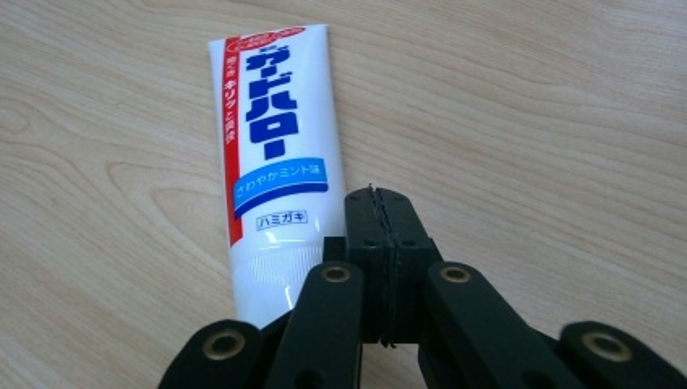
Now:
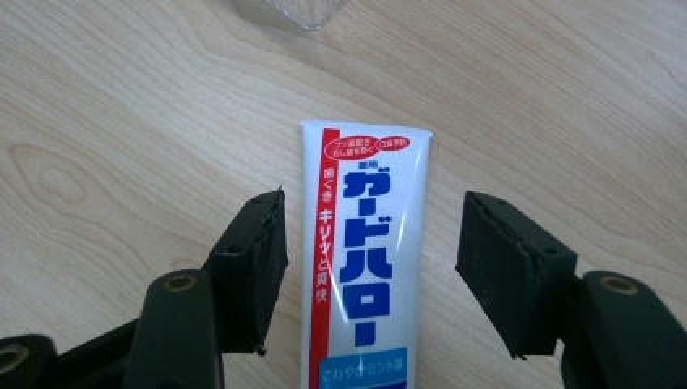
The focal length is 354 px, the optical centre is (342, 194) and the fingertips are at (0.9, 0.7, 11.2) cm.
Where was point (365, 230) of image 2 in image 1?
[268, 85]
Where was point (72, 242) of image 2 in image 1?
[11, 163]
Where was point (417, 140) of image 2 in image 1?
[312, 26]
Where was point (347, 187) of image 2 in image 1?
[249, 64]
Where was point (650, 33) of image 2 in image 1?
out of view
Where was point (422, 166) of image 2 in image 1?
[319, 39]
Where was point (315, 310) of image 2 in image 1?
[226, 149]
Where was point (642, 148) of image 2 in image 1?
[551, 15]
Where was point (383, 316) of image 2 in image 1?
[291, 134]
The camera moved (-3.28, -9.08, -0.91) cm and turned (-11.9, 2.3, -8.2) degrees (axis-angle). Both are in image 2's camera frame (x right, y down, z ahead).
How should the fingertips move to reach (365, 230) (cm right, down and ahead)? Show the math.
In image 1: (268, 85)
Lens distortion: small
Without the rotation = (268, 85) rotated by (11.9, -2.3, 8.2) degrees = (269, -16)
Disparity in y = -16 - 230 = -246 px
Pixels from centre = -16 - 194 = -210 px
Depth = (focal length · move down - pixels from centre · move ahead) / disparity = (354 · (-9.08) - (-210) · (-0.91)) / (-246) = (-3214.32 - 191.1) / (-246) = -3405.42 / (-246) = 13.8 cm
Right of the camera = (x - centre x) · depth / focal length = (365 - 342) · 13.8 / 354 = 0.9 cm
Down from the camera = (y - centre y) · depth / focal length = (230 - 194) · 13.8 / 354 = 1.4 cm
From the fingertips = (right, down, depth) - fingertips = (0.9, 1.4, 13.8) - (0.9, 0.7, 11.2) = (0.0, 0.7, 2.6) cm
Would closing now pinch that exact spot? no
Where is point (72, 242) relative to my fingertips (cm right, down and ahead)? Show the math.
In image 1: (11, 163)
Lens distortion: small
Without the rotation = (11, 163) rotated by (11.9, -2.3, 8.2) degrees = (-23, 30)
Disparity in y = 30 - 242 = -212 px
Pixels from centre = 30 - 194 = -164 px
Depth = (focal length · move down - pixels from centre · move ahead) / disparity = (354 · (-9.08) - (-164) · (-0.91)) / (-212) = (-3214.32 - 149.24) / (-212) = -3363.56 / (-212) = 15.9 cm
Right of the camera ≈ -12.3 cm
Down from the camera ≈ 2.2 cm
From the fingertips = (right, down, depth) - fingertips = (-12.3, 2.2, 15.9) - (0.9, 0.7, 11.2) = (-13.2, 1.5, 4.7) cm
Would closing now pinch that exact spot? no
